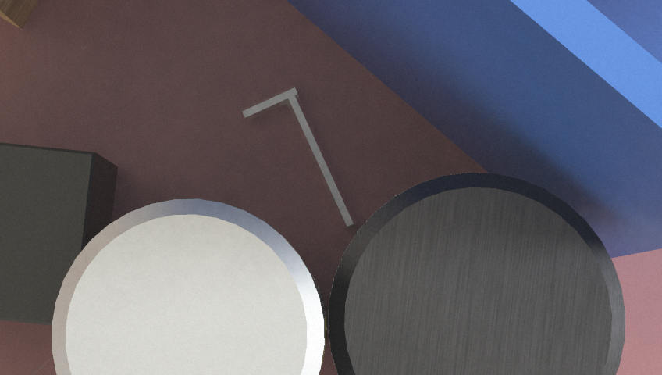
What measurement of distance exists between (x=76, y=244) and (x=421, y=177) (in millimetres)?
114

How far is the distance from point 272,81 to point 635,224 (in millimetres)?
156

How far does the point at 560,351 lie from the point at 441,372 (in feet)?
0.10

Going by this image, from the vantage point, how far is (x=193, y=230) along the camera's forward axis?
402mm

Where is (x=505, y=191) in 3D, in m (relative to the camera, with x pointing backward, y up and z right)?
(-0.414, -0.001, 0.043)

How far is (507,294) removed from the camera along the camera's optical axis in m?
0.41

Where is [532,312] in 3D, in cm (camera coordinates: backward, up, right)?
(-41.2, -3.1, 5.0)

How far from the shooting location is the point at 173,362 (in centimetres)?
39.9

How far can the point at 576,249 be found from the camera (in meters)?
0.41

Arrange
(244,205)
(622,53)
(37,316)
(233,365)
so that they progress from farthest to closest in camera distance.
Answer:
(244,205), (37,316), (233,365), (622,53)

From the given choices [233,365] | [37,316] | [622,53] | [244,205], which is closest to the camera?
[622,53]

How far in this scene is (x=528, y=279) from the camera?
0.41 m

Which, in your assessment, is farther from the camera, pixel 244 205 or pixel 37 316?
pixel 244 205

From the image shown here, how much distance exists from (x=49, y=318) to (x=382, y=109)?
0.413ft

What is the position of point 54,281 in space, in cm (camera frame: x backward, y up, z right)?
(-47.3, -2.7, -7.8)

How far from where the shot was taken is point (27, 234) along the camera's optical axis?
474mm

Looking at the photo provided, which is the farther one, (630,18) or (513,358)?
(630,18)

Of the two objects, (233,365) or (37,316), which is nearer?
(233,365)

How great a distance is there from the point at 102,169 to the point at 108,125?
3.6 centimetres

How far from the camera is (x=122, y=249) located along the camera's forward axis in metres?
0.40

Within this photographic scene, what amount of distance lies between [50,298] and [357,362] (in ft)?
0.35

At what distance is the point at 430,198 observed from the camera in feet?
1.36

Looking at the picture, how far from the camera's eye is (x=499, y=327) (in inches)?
16.20
